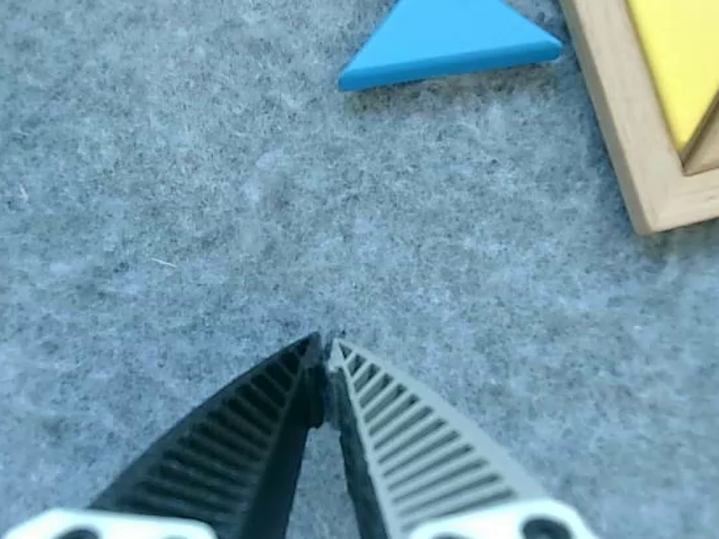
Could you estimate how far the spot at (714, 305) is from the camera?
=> 12.6 cm.
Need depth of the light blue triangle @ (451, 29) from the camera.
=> 12.6 cm.
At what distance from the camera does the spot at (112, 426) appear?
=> 13.5 cm.
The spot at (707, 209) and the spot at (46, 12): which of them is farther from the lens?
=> The spot at (46, 12).
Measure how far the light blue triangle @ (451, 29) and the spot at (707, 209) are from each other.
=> 6.3 cm.
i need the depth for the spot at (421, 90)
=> 13.4 cm.
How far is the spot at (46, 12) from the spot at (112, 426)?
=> 10.1 cm.
